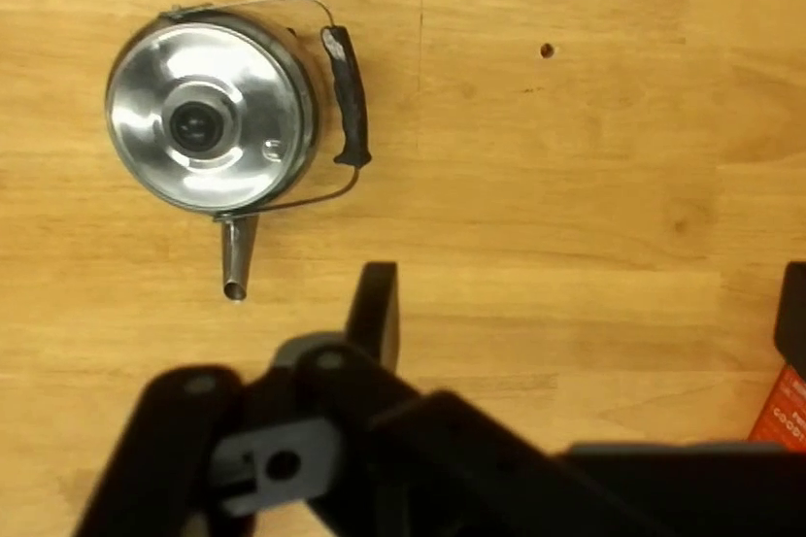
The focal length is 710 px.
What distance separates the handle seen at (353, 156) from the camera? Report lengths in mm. 388 mm.
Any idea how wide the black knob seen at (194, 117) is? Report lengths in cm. 2.6 cm.
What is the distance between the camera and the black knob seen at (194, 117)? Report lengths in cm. 34.4 cm.
